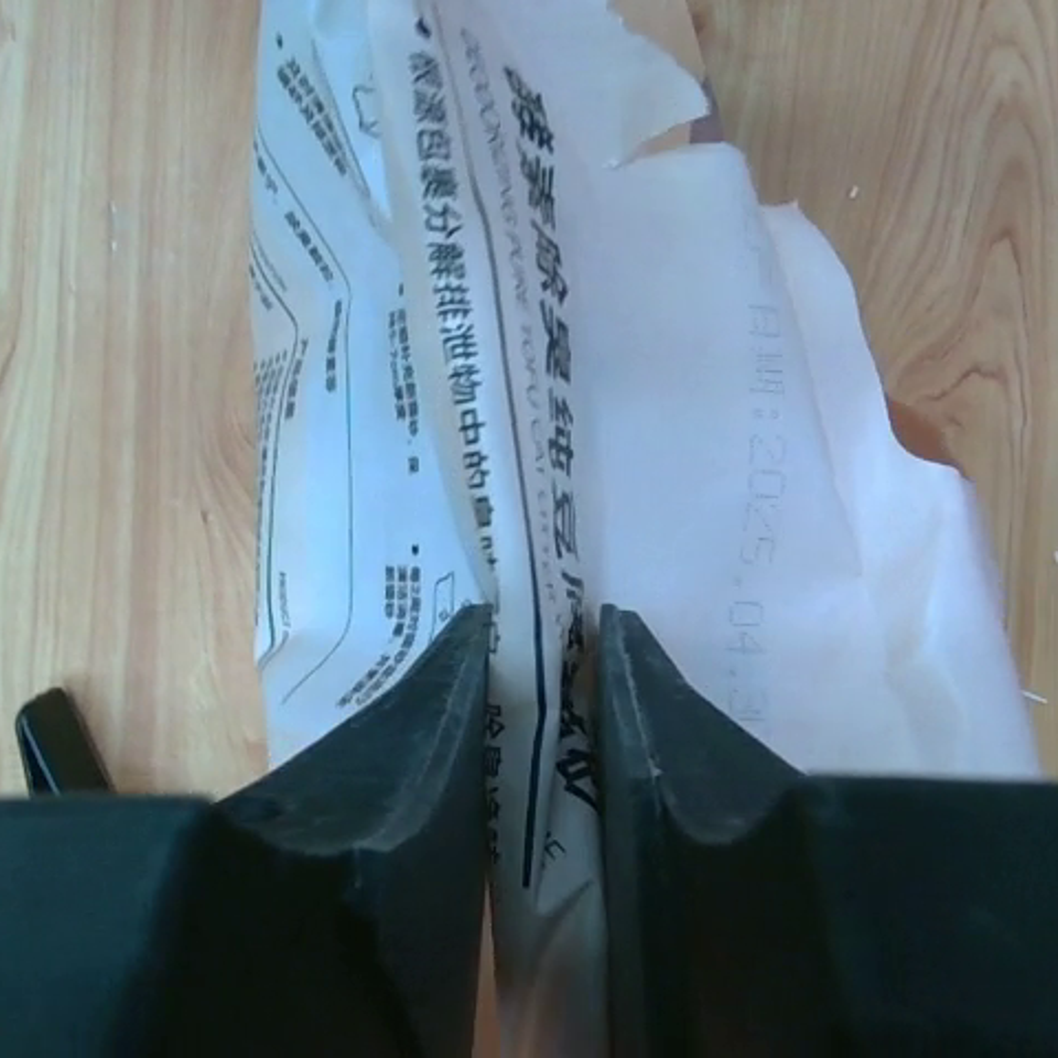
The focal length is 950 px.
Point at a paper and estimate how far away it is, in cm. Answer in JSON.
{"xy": [576, 428], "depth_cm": 14.8}
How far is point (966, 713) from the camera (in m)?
0.17
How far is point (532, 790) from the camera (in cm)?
12.4
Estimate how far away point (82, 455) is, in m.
0.27
